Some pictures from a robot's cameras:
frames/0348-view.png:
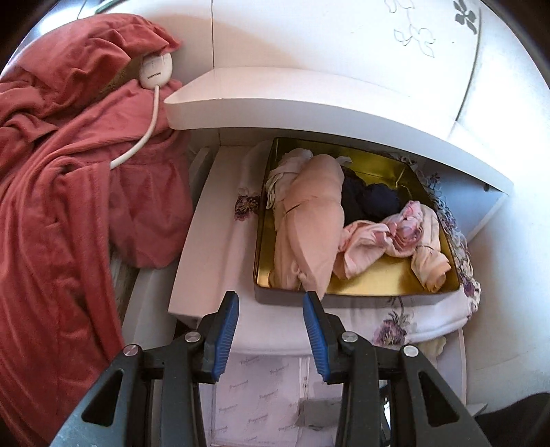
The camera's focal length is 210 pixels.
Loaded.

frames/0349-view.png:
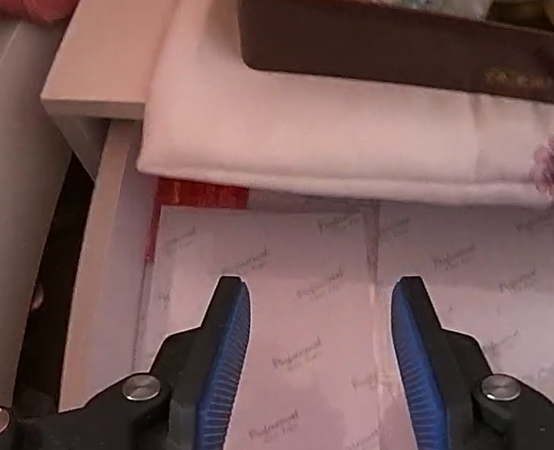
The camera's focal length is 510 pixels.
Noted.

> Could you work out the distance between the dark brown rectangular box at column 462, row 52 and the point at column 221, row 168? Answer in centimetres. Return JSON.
{"result_cm": 12.0}
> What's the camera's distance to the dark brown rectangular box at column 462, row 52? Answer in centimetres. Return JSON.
{"result_cm": 20.2}
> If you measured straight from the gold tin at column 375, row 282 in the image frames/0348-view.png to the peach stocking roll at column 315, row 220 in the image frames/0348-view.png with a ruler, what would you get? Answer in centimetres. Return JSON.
{"result_cm": 12.3}
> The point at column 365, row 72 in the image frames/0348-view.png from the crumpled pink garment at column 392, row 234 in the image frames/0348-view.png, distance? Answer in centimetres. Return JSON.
{"result_cm": 30.4}
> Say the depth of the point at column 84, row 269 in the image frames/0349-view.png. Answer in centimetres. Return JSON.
{"result_cm": 24.4}
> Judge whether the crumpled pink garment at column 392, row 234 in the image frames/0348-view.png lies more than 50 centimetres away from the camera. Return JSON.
{"result": false}
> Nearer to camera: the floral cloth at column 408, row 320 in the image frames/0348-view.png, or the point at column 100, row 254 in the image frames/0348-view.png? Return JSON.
{"result": "point at column 100, row 254 in the image frames/0348-view.png"}
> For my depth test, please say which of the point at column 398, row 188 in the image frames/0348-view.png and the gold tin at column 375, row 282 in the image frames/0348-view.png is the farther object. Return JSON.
{"result": "point at column 398, row 188 in the image frames/0348-view.png"}
